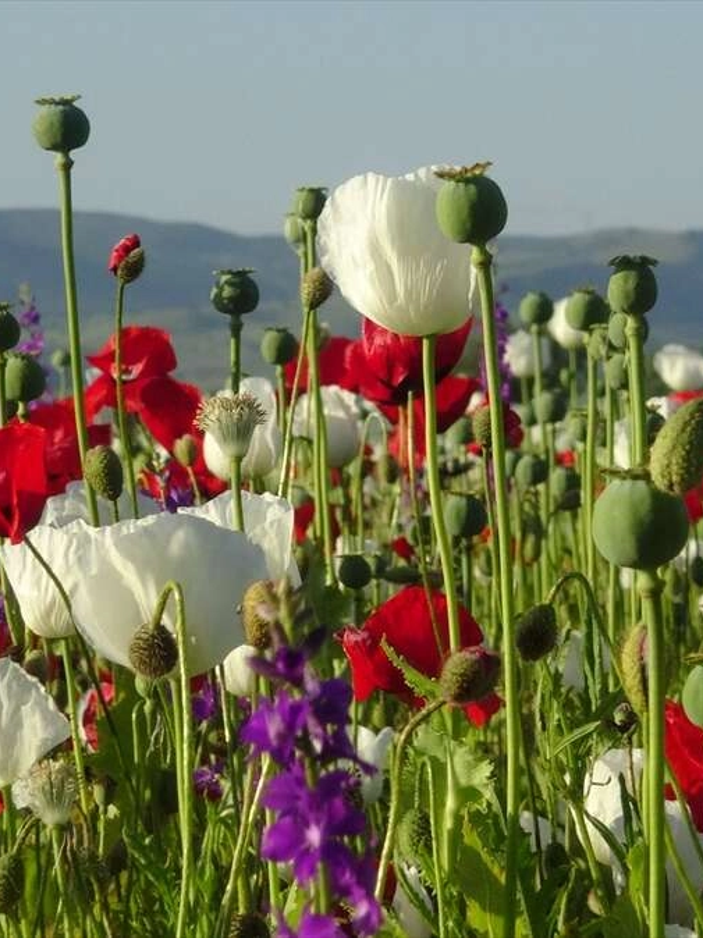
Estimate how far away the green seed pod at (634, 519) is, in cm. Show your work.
Edge pixels: (591, 524), (689, 525)
Real size ≈ 3.7 cm
Apparent size = √((689 − 591)² + (525 − 524)²) = 98 px
Focal length ≈ 5480 px
Depth = focal length × real size / apparent size = 5480 × 3.7 / 98 = 206.9 cm
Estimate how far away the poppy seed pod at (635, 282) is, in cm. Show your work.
Edge pixels: (632, 254), (632, 317)
Real size ≈ 2.8 cm
Apparent size = 317 − 254 = 63 px
Depth = focal length × real size / apparent size = 5480 × 2.8 / 63 = 243.6 cm
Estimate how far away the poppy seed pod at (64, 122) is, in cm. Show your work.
Edge pixels: (62, 96), (62, 155)
Real size ≈ 2.8 cm
Apparent size = 155 − 96 = 59 px
Depth = focal length × real size / apparent size = 5480 × 2.8 / 59 = 260.1 cm
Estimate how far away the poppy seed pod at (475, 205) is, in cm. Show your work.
Edge pixels: (482, 162), (482, 248)
Real size ≈ 3.5 cm
Apparent size = 248 − 162 = 86 px
Depth = focal length × real size / apparent size = 5480 × 3.5 / 86 = 223.0 cm
